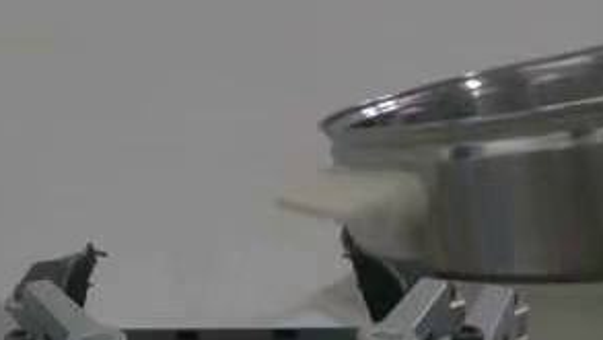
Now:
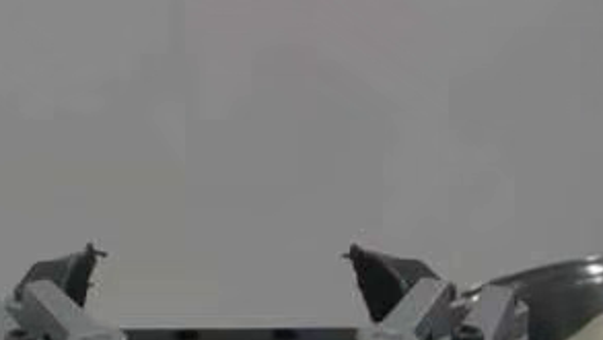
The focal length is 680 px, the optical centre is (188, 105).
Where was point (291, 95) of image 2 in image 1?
out of view
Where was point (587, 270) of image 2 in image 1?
[466, 83]
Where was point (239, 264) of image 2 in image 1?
[148, 113]
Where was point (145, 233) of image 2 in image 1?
[52, 87]
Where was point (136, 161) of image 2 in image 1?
[40, 15]
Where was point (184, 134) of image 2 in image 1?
out of view
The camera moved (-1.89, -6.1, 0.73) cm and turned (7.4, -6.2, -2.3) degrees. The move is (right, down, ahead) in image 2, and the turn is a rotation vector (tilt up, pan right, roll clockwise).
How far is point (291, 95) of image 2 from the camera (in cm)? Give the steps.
In image 1: out of view, so can't triangulate
Depth ≈ 67.6 cm
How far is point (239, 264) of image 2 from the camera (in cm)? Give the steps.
In image 1: (148, 113)
Lens distortion: small
Without the rotation = (148, 113) rotated by (-7.4, 6.2, 2.3) degrees = (220, 201)
Disparity in y = 201 − 264 = -63 px
Pixels from centre = 201 − 105 = 96 px
Depth = (focal length × move down − pixels from centre × move ahead) / disparity = (680 × (-6.1) − 96 × 0.73) / (-63) = (-4148 − 70.08) / (-63) = -4218.08 / (-63) = 67.0 cm
